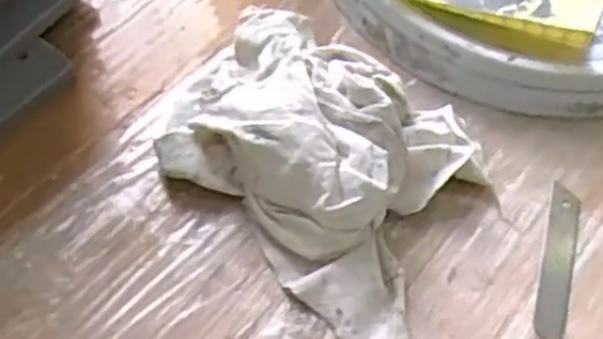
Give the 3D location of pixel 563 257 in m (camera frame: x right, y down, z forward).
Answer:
(0.148, 0.049, 0.468)

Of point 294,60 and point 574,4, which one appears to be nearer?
point 294,60

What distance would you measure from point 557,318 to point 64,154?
0.957ft

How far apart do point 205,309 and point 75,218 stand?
9.1 cm

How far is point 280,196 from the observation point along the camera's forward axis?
0.437 m

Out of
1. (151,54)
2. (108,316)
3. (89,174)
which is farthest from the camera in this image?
(151,54)

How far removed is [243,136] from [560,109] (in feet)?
0.692

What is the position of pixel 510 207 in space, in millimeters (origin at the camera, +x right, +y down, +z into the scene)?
(121, 22, 481)

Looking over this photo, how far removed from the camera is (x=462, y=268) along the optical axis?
460mm

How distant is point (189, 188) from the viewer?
1.548 ft

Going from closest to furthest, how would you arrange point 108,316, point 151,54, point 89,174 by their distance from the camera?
point 108,316 < point 89,174 < point 151,54

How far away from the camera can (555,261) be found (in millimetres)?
466

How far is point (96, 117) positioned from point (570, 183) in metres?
0.285

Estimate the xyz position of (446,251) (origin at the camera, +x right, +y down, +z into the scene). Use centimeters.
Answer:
(8.1, 4.6, 46.5)

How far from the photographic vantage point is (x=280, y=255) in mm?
455

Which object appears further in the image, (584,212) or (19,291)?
(584,212)

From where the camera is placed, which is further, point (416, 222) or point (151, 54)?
point (151, 54)

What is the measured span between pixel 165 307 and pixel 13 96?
0.536ft

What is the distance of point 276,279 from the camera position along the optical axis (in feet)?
1.469

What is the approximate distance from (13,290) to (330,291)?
168mm

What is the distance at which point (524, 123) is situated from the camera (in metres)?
0.512

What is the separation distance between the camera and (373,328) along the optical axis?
43.1 centimetres

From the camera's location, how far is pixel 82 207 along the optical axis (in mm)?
464
